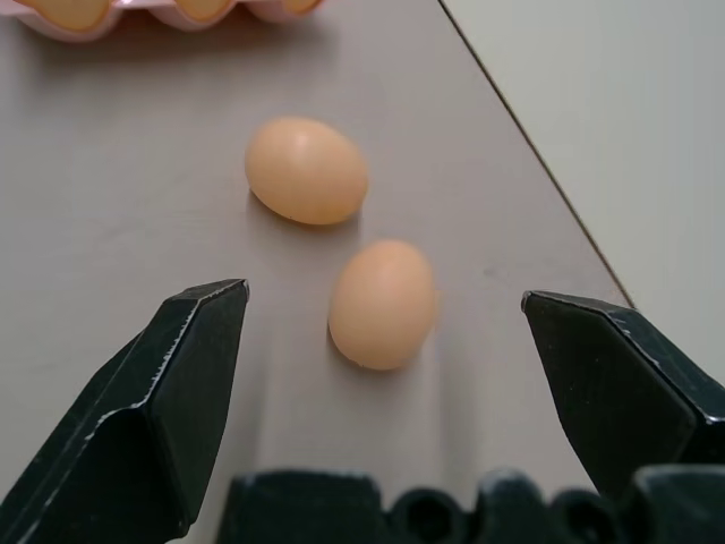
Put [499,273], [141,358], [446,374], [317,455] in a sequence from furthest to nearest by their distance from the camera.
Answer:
[499,273]
[446,374]
[317,455]
[141,358]

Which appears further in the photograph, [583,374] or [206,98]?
[206,98]

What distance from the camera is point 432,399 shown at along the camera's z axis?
0.16 metres

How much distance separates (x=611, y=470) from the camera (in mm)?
72

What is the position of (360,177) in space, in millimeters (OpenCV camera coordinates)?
(1, -35, 165)

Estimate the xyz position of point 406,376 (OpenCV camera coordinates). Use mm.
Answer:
(18, 39, 164)

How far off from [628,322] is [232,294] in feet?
0.23

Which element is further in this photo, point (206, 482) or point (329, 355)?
point (329, 355)

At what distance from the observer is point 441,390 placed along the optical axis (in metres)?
0.17

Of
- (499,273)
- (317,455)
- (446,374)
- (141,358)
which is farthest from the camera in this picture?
(499,273)

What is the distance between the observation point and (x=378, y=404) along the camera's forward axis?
15.6 centimetres

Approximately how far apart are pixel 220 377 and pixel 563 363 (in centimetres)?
6.5

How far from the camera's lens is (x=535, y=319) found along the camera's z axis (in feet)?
0.32

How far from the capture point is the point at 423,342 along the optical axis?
15.5 cm

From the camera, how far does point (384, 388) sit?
0.523ft

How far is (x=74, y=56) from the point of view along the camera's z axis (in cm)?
17.5

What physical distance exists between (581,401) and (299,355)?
0.10 m

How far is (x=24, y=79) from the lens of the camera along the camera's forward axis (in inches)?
6.42

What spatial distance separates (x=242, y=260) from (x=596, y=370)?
0.12 m

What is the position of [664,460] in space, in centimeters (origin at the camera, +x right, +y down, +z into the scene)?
(4.2, 2.6, 6.1)

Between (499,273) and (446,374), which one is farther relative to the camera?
(499,273)

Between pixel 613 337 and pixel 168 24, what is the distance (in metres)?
0.21

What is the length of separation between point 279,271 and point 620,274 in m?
0.17
